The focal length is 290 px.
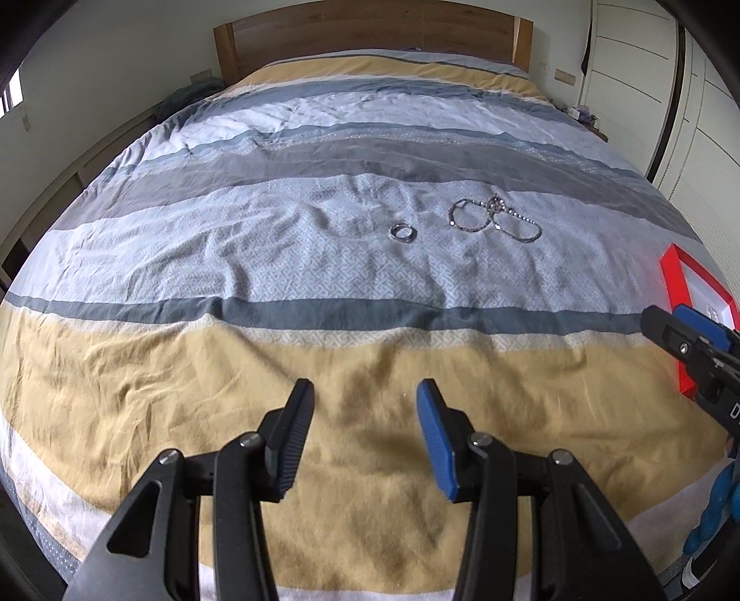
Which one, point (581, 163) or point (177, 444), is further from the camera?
point (581, 163)

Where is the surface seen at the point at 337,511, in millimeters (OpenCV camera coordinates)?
(-15, 102, 118)

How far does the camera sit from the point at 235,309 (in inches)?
7.83

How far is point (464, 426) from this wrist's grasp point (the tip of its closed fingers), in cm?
5.8

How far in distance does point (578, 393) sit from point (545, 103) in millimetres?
1316

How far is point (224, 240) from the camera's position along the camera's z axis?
0.790 ft

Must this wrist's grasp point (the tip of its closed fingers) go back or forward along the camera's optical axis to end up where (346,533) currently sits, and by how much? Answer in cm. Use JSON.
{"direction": "back", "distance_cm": 1.9}

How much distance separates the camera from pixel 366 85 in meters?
0.707

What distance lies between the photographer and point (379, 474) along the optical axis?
130 millimetres

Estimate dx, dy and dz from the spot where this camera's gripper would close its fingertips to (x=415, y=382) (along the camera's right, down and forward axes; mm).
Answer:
(29, 7, 32)

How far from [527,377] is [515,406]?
24 mm

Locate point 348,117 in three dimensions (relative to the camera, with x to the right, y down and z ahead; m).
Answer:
(-0.038, -0.401, 0.488)

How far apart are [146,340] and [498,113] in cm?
84.8

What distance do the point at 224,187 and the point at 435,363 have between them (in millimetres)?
334

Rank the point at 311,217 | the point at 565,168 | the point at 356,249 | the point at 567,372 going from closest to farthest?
the point at 567,372 → the point at 356,249 → the point at 311,217 → the point at 565,168

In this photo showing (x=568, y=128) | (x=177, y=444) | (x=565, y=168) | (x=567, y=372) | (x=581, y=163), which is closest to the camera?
(x=177, y=444)

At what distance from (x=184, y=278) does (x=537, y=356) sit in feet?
0.975

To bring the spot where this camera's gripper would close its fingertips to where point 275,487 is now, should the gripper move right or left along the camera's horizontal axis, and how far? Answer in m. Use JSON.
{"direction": "left", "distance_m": 0.022}

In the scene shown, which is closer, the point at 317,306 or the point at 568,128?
the point at 317,306

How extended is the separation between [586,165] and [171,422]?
2.359 ft

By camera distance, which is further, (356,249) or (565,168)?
(565,168)

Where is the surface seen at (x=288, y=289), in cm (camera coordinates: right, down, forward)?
(-5.9, -1.6, 20.7)

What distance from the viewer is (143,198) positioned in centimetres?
33.9

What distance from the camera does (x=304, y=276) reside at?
213 mm

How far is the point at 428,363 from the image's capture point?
17.0 cm

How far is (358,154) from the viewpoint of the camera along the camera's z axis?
0.344 metres

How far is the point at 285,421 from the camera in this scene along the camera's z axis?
0.273 feet
